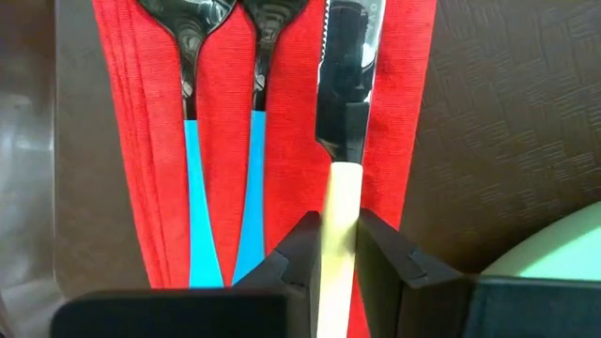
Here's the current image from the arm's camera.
Operator: Is a rightward sweep from the image centre the one that risks meeting the blue-handled spoon at (192, 151)?
Robot: no
Operator: If the image were displayed upside down on a monitor, which of the knife at (343, 75) or the blue-handled spoon at (192, 151) would a viewer see further down the screen?
Robot: the knife
Operator: If the image were flipped only top to bottom, which side of the blue-handled spoon at (192, 151) would the knife at (343, 75) be on, right or left?
Robot: right
Operator: If the photo were read like a map with north at the top, which of the knife at (343, 75) or the blue-handled spoon at (192, 151) would be further north?
Robot: the knife
